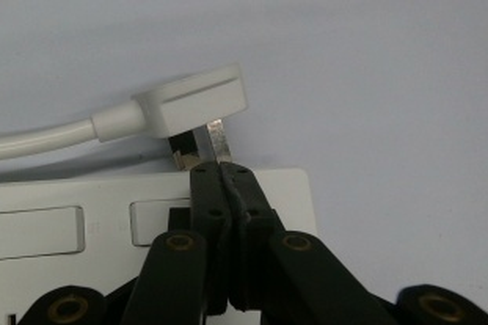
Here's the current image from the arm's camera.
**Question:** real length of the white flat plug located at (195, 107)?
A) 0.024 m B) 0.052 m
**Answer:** B) 0.052 m

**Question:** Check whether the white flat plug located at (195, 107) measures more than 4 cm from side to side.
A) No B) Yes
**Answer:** A) No

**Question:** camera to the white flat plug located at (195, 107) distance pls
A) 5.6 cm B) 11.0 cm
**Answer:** B) 11.0 cm

